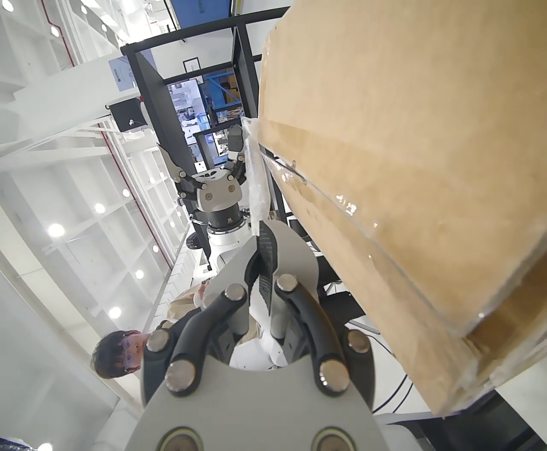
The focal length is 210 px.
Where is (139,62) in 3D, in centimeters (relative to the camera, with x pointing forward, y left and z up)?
(58.6, 37.0, 51.9)

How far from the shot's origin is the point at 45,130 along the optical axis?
311.3 cm

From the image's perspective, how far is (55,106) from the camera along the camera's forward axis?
3.015 metres

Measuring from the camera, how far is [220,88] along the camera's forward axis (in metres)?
3.393

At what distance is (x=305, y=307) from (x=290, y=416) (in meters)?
0.032

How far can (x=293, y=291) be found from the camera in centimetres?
8.6

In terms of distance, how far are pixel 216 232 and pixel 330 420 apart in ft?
1.041

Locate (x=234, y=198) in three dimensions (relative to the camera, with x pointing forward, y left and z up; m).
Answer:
(0.332, 0.045, 0.052)

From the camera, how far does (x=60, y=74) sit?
285.4 cm

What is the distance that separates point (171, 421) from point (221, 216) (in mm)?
295

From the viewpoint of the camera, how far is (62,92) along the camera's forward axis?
296.4cm

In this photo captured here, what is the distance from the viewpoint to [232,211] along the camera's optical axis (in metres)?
0.340

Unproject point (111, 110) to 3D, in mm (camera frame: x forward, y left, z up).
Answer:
(3367, 2549, 2098)

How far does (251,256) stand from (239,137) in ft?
0.806

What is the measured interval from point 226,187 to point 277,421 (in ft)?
0.975

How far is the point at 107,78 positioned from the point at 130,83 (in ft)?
1.097

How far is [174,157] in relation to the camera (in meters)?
0.684

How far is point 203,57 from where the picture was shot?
334.1 centimetres
